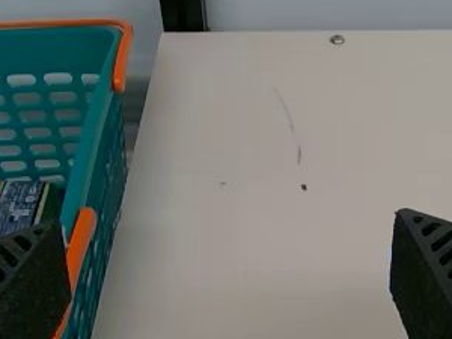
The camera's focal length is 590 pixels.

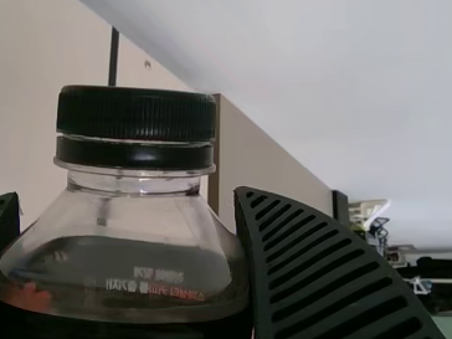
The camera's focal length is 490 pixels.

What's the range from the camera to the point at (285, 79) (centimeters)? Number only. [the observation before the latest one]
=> 52.5
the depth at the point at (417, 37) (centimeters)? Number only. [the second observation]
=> 70.1
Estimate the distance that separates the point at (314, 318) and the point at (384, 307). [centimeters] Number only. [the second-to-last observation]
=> 4.3
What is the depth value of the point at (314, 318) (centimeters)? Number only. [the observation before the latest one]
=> 33.6
